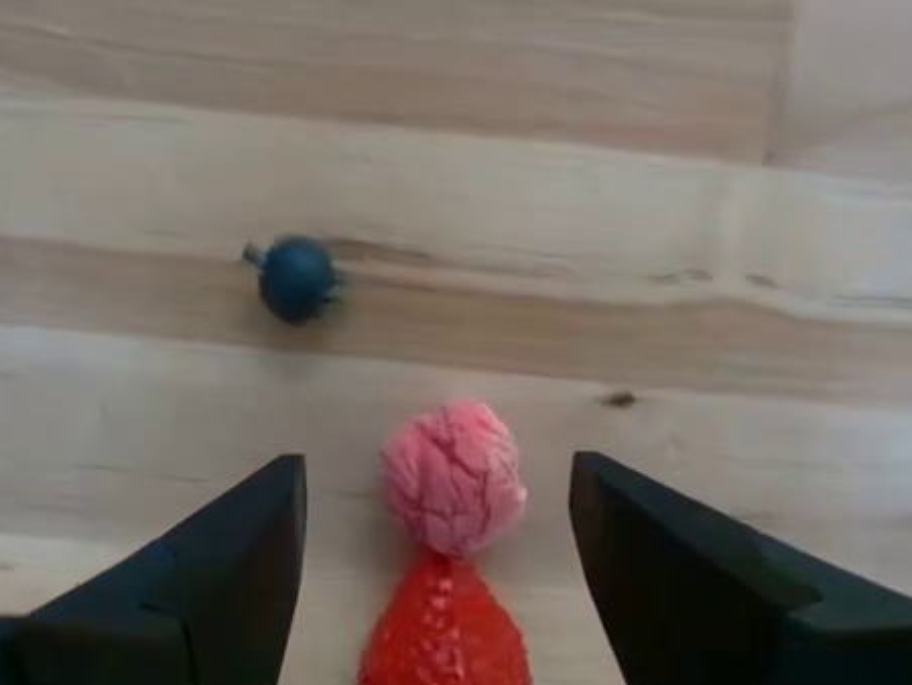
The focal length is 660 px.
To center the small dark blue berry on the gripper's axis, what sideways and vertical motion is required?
2.6 centimetres left and 3.0 centimetres up in the end effector's frame.
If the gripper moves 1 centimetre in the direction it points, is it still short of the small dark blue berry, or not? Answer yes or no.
Yes
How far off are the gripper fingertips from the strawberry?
Close to 3.4 centimetres.
